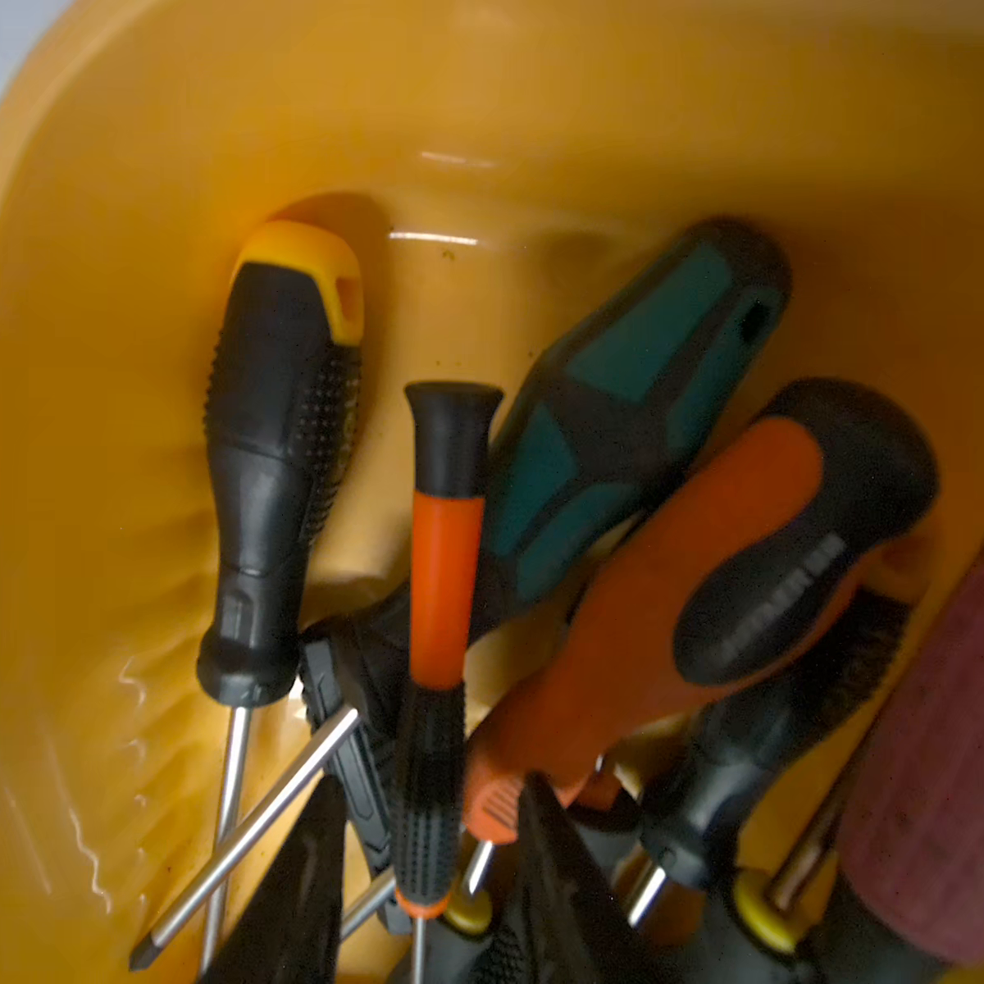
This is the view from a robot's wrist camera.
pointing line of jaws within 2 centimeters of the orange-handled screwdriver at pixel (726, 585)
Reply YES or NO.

NO

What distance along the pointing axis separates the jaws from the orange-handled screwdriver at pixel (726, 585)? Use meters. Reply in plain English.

Along the gripper's pointing direction, the orange-handled screwdriver at pixel (726, 585) lies ahead of the fingertips by 0.006 meters.

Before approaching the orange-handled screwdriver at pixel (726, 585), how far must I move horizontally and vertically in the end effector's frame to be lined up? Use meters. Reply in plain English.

To center the orange-handled screwdriver at pixel (726, 585) on the tool axis, the gripper moves 0.045 meters to the right and 0.038 meters up.

